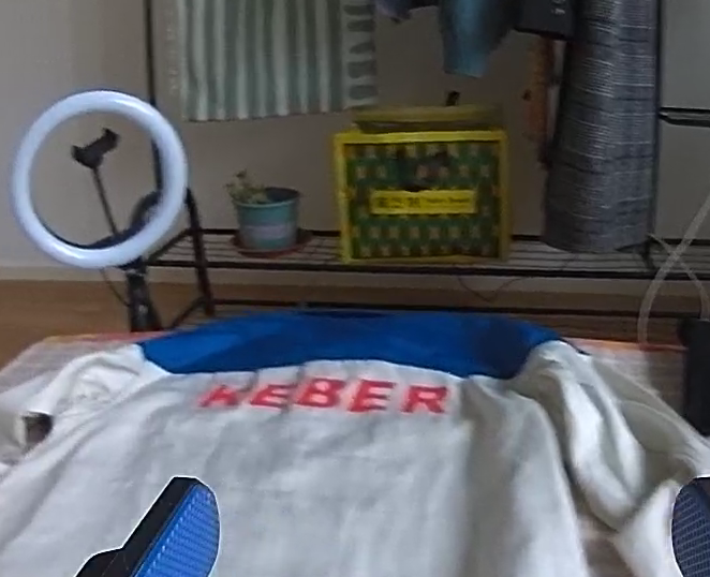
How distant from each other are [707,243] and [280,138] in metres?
1.045

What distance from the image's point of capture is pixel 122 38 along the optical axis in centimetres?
169.2

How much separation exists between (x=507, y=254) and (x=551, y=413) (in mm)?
720

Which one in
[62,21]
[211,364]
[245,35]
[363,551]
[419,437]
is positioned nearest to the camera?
[363,551]

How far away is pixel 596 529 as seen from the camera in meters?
0.478

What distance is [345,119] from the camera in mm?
1514

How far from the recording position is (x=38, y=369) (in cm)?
85.4

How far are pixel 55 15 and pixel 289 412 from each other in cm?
163.7

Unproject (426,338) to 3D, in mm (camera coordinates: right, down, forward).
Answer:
(85, 60, 785)

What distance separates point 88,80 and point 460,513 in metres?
1.721

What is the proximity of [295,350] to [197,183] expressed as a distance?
99.2cm

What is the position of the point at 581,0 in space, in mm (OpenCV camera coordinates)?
(353, -470, 947)

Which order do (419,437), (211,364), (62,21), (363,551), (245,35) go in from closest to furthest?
(363,551) → (419,437) → (211,364) → (245,35) → (62,21)

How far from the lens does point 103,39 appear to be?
67.14 inches

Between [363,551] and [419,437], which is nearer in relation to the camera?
[363,551]

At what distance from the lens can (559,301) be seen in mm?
1537

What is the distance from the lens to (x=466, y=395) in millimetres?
678

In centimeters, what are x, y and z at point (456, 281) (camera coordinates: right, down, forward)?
(24.5, -1.7, 158.5)

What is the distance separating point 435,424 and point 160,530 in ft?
1.803

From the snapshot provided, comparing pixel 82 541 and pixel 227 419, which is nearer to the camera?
pixel 82 541

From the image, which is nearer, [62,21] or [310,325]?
[310,325]

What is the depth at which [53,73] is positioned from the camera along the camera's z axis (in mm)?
1780

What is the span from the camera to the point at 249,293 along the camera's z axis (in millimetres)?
1741
